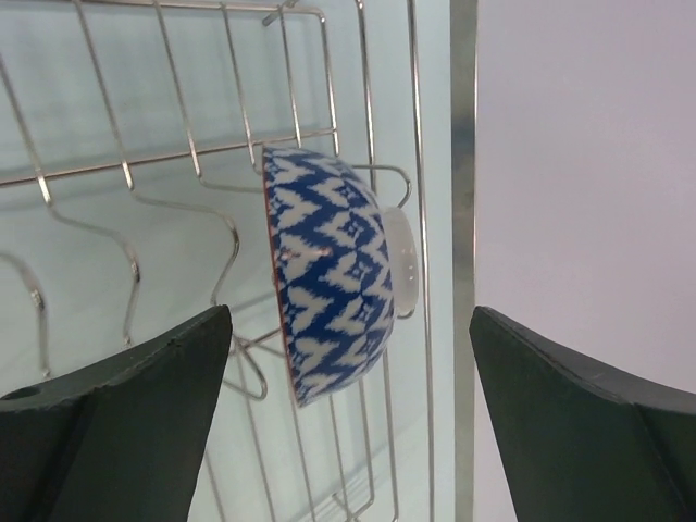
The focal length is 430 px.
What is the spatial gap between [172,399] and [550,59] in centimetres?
30.3

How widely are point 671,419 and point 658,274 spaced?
281 mm

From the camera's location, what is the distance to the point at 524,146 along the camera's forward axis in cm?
31.8

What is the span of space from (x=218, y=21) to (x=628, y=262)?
0.975ft

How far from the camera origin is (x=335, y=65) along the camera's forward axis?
255 mm

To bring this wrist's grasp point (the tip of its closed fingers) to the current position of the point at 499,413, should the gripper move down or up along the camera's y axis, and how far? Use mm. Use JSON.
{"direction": "down", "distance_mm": 27}

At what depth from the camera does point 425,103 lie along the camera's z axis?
31.7cm

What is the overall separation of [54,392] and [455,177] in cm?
18.4

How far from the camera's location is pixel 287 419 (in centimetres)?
29.4

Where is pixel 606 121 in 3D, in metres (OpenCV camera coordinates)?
(0.165, -0.089, 0.271)

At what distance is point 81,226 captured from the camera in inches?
7.45

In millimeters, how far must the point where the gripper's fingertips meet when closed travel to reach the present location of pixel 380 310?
13

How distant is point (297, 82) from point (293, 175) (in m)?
0.115

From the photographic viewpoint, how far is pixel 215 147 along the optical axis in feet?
0.688

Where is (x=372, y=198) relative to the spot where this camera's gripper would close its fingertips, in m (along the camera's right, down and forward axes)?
(0.010, -0.041, 0.019)

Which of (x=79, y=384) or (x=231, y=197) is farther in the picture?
(x=231, y=197)

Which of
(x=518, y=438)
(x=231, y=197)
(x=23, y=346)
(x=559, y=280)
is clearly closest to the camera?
(x=518, y=438)

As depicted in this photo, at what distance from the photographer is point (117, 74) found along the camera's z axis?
18.5 cm

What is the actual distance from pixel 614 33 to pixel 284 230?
0.246 meters

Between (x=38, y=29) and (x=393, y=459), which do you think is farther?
(x=393, y=459)

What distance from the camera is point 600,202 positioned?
0.292 metres

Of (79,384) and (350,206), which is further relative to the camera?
(350,206)

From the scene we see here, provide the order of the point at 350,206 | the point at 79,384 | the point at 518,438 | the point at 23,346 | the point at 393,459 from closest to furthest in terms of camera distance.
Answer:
1. the point at 79,384
2. the point at 518,438
3. the point at 350,206
4. the point at 23,346
5. the point at 393,459

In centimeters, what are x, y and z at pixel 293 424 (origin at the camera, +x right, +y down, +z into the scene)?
(-4.0, 11.6, 29.9)

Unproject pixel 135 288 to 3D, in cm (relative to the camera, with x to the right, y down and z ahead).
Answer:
(-10.6, 1.4, 21.0)

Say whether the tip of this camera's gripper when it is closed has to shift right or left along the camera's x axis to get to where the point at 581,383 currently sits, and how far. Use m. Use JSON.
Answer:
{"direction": "right", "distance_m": 0.045}

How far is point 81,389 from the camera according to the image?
7.8 centimetres
